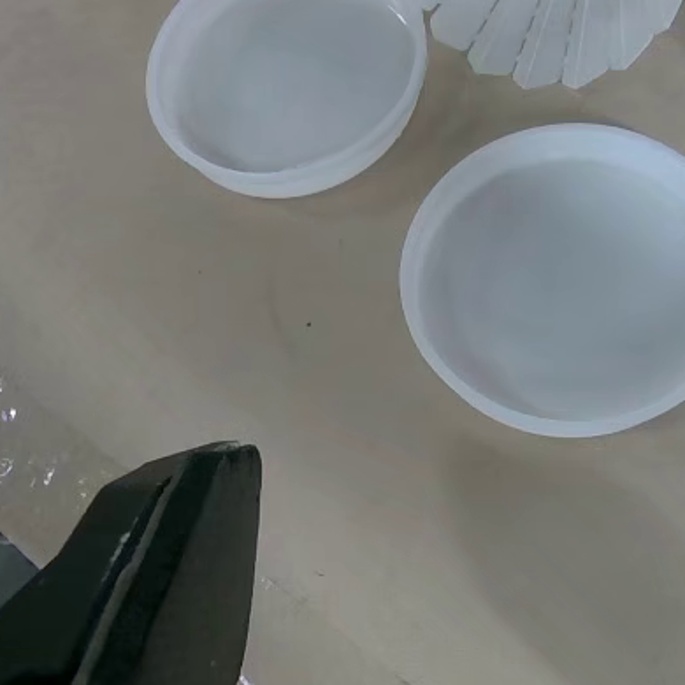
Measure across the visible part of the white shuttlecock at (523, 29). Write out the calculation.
True span ~ 5.4 cm
Edge pixels: (432, 29), (666, 29)
Span in the image = 666 - 432 = 234 px
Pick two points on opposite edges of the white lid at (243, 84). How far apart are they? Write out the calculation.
True span ~ 6.7 cm
Edge pixels: (148, 84), (420, 84)
Span in the image = 420 - 148 = 272 px
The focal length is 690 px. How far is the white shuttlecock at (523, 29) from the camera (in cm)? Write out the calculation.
Depth = focal length * true span / span in the image = 690 * 5.4 / 234 = 15.9 cm
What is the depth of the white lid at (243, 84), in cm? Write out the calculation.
Depth = focal length * true span / span in the image = 690 * 6.7 / 272 = 17.0 cm
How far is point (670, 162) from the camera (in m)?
0.14
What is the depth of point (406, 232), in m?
0.16
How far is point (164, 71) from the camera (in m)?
0.16
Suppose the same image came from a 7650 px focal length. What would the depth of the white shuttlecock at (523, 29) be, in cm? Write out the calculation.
Depth = focal length * true span / span in the image = 7650 * 5.4 / 234 = 176.5 cm
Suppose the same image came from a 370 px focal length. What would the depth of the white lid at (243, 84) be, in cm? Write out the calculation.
Depth = focal length * true span / span in the image = 370 * 6.7 / 272 = 9.1 cm
